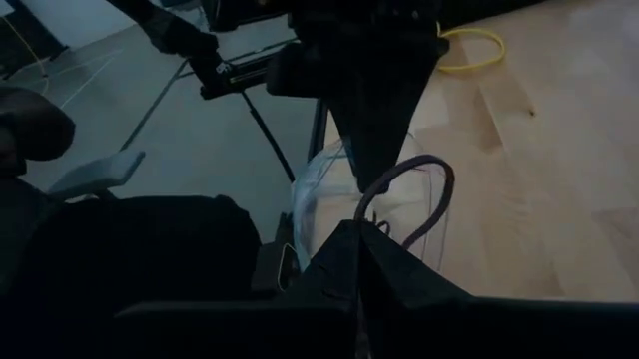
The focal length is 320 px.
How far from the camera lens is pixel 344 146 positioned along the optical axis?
0.570 ft

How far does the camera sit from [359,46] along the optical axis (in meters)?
0.142

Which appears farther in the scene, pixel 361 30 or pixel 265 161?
pixel 265 161

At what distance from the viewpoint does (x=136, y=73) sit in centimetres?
341.4

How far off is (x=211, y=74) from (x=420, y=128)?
1.434 ft

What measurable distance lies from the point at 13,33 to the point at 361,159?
616.0 cm

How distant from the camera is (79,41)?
14.296ft

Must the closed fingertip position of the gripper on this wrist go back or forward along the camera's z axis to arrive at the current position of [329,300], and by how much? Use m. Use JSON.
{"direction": "back", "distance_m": 0.052}

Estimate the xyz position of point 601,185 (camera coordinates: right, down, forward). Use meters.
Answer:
(0.237, 0.004, 0.271)

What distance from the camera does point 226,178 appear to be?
5.468 feet

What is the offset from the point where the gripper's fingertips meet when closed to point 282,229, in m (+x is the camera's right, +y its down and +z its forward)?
(-0.049, 0.029, 0.202)

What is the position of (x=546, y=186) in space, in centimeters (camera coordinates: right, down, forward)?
(20.2, 0.5, 28.8)

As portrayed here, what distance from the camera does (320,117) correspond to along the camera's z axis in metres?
0.484

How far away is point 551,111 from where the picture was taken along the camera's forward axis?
13.43 inches

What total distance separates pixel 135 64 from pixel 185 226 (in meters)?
3.919

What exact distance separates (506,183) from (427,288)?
28.9cm

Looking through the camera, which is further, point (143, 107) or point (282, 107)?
point (143, 107)

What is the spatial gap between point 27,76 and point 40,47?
443mm

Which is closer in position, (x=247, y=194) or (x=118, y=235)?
(x=118, y=235)

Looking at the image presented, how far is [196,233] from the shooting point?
0.528 meters

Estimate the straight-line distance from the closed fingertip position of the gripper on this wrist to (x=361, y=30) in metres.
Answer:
0.089

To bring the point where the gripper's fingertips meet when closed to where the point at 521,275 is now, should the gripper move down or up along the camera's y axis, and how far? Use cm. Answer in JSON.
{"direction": "down", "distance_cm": 5.5}

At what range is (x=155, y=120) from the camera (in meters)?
2.473

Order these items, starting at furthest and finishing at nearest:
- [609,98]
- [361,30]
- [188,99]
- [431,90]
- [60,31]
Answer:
[60,31], [188,99], [431,90], [609,98], [361,30]

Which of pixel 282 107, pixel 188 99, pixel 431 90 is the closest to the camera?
pixel 431 90

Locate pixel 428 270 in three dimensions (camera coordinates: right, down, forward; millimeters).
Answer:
(22, 19, 68)

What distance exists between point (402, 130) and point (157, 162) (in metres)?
2.165
